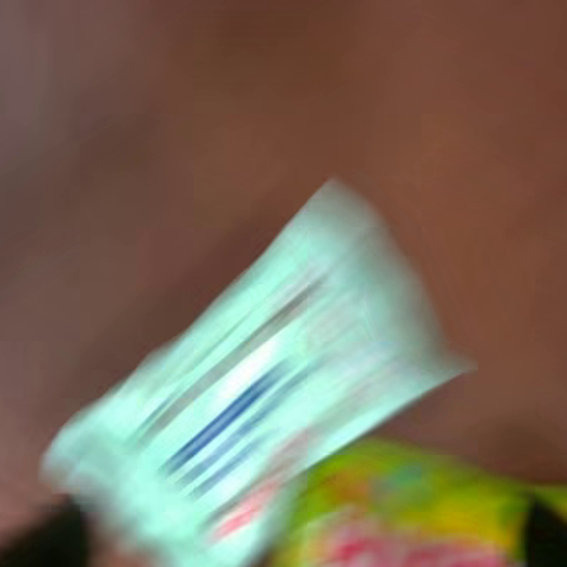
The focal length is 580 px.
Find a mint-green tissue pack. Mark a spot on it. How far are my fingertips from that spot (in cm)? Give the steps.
Where the fingertips would meet: at (303, 525), depth ≈ 9.5 cm
Mint-green tissue pack: at (310, 354), depth ≈ 22.1 cm
Forward = object depth - fingertip depth = 22.1 - 9.5 = 12.6 cm
Right of the fingertips ≈ 0.1 cm
Down from the fingertips ≈ -2.1 cm
Distance = sqrt(forward^2 + right^2 + down^2) = sqrt(12.6^2 + 0.1^2 + (-2.1)^2) = 12.8 cm
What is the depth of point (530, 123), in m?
0.277
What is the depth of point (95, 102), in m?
0.227
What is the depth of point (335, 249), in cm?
24.2
